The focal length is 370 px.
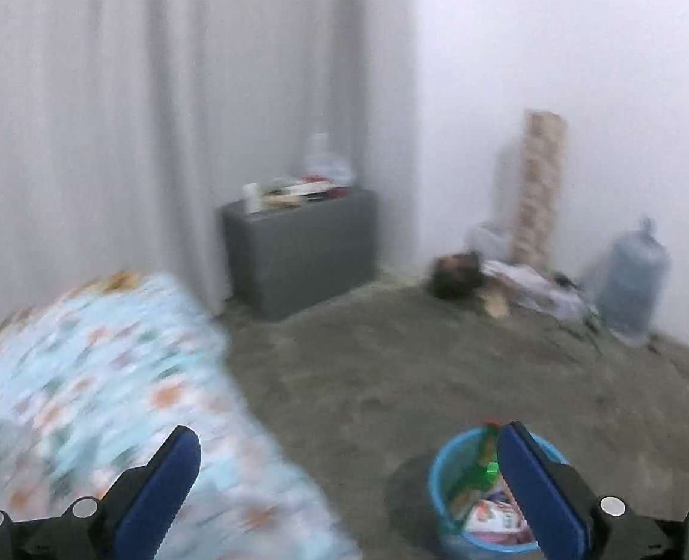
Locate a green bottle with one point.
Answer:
(481, 462)

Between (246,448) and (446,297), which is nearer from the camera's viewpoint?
(246,448)

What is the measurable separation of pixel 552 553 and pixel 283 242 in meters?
1.297

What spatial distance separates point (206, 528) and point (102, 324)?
362 mm

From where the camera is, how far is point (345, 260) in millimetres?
1525

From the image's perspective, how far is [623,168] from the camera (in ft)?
3.920

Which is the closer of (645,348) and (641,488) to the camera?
(641,488)

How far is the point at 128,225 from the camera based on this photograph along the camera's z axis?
1173 mm

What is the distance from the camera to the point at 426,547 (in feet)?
1.969

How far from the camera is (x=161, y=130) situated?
112.0cm

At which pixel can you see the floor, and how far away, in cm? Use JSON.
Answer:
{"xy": [370, 366], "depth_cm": 114.5}

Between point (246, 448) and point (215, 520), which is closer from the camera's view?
point (215, 520)

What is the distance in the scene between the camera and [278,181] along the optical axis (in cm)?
154.4

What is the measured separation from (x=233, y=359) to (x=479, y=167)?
1.410 metres

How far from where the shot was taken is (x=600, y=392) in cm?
97.1

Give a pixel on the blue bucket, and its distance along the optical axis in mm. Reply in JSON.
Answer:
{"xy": [478, 553], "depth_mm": 481}

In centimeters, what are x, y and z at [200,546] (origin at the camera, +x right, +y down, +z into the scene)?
(-9.7, 17.2, 18.6)

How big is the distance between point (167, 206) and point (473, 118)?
135.0 cm

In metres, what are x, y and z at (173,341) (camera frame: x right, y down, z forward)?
(-0.213, 0.071, 0.424)

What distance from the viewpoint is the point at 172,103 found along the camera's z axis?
3.574 ft
